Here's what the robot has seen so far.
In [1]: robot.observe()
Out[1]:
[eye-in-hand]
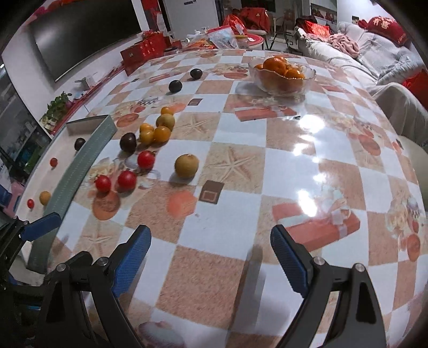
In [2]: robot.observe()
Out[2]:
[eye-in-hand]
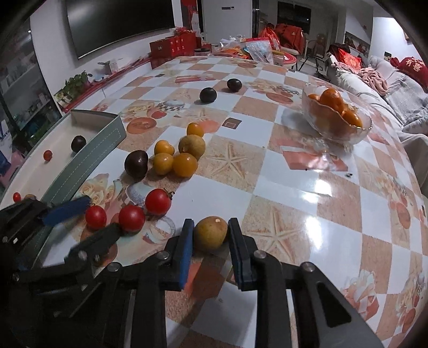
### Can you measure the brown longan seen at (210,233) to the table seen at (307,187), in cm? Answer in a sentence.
The distance is about 11.1 cm.

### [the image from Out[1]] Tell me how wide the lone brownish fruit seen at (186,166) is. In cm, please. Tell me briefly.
The lone brownish fruit seen at (186,166): about 2.5 cm.

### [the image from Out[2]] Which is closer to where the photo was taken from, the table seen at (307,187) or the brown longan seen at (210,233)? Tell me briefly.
Should be the brown longan.

